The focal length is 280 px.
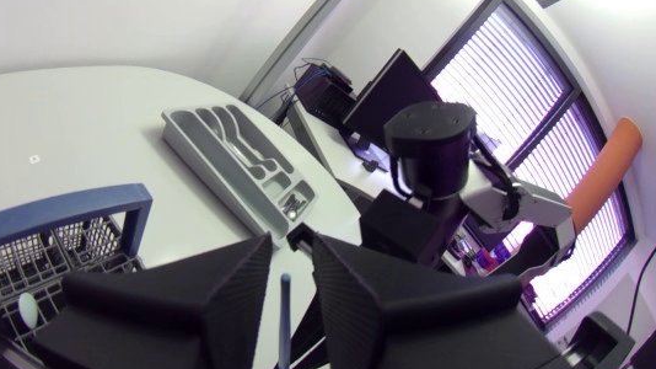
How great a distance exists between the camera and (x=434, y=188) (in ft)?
0.623

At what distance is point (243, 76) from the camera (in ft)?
4.040

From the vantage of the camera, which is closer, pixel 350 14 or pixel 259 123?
pixel 259 123

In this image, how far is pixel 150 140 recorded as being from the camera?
18.55 inches

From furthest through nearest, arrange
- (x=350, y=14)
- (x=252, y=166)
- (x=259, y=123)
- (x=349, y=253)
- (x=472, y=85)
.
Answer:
(x=472, y=85)
(x=350, y=14)
(x=259, y=123)
(x=252, y=166)
(x=349, y=253)

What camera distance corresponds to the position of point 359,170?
130.4cm

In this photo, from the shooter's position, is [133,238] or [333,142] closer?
[133,238]

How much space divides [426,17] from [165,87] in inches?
79.53

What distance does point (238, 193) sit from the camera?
0.568 m

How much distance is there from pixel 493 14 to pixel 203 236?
261.7 cm

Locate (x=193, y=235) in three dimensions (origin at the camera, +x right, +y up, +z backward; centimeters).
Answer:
(-21.7, -8.6, -41.2)

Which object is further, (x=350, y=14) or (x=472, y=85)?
(x=472, y=85)

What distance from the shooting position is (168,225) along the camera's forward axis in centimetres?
38.5

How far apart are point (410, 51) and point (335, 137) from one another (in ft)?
3.713

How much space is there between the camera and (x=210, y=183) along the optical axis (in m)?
0.500

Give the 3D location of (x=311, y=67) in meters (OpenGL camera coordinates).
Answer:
(-0.079, 0.636, -1.417)

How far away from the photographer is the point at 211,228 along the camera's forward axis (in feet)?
1.481

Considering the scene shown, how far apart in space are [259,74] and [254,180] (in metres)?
0.523

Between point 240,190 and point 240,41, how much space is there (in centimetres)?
73.2

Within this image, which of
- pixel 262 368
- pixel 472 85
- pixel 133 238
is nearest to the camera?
pixel 133 238

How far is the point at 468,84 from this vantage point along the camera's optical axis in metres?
2.031

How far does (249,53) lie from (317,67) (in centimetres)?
40.0

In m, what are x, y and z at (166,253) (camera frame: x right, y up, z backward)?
(-0.232, -0.106, -0.349)
